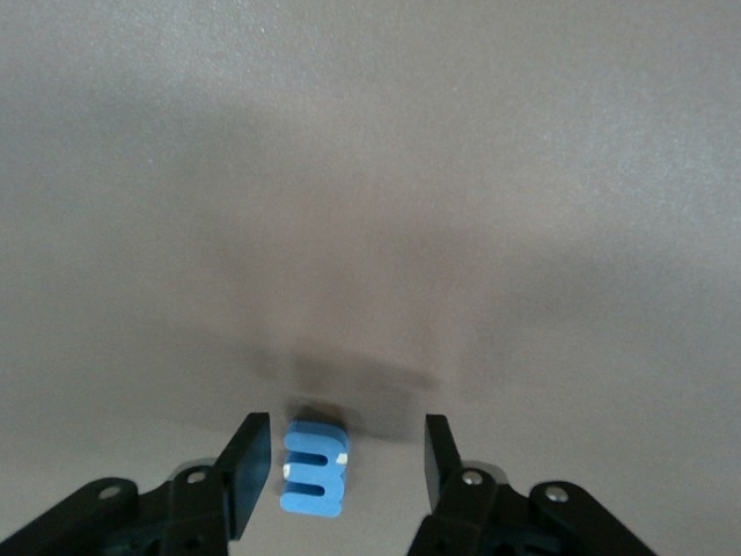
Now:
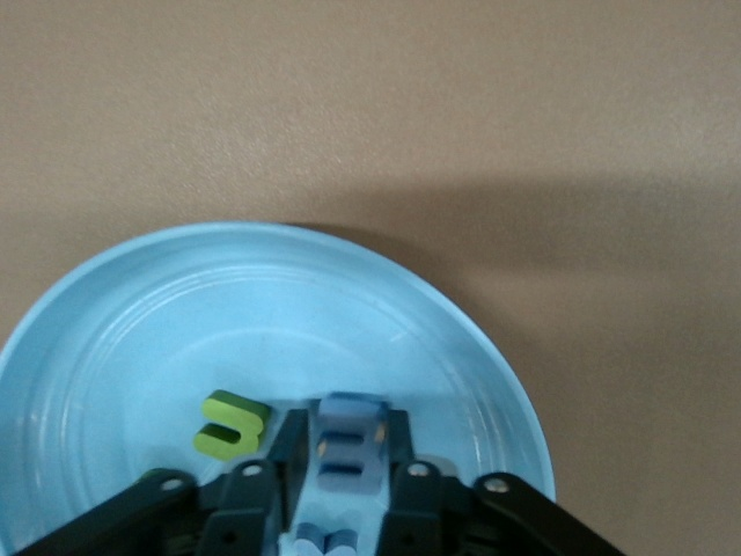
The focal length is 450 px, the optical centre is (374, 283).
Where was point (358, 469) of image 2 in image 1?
moved
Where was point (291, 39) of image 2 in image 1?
out of view
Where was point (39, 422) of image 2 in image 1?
out of view
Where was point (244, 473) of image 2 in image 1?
on the gripper
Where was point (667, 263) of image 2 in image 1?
out of view
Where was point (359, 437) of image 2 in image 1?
moved
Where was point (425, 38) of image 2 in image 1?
out of view
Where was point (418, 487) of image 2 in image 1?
on the gripper
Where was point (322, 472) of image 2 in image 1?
moved
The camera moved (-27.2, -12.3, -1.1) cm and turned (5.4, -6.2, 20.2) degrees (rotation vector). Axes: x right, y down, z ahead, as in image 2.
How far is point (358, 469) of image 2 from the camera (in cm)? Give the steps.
Match in image 1: it moved, so can't triangulate
Depth ~ 15.6 cm
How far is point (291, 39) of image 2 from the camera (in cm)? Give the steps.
Match in image 1: out of view, so can't triangulate
Depth ~ 14.7 cm
